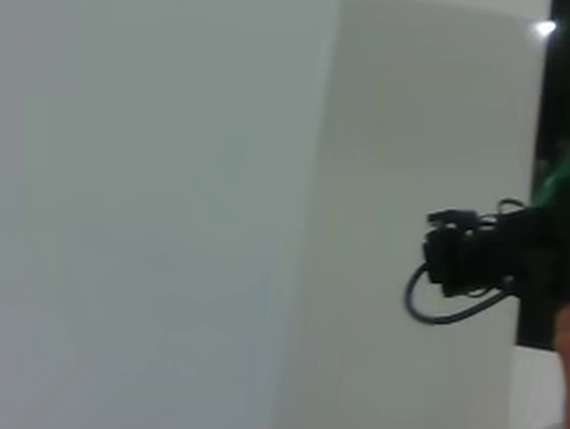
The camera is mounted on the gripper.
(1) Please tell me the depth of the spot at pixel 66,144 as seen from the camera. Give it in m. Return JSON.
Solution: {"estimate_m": 0.86}
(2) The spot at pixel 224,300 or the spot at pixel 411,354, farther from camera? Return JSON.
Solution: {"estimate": "spot at pixel 411,354"}
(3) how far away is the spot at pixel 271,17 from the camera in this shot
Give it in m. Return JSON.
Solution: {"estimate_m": 0.92}
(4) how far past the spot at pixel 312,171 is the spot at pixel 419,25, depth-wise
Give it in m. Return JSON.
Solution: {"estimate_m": 1.03}
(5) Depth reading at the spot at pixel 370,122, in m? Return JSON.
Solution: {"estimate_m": 1.86}
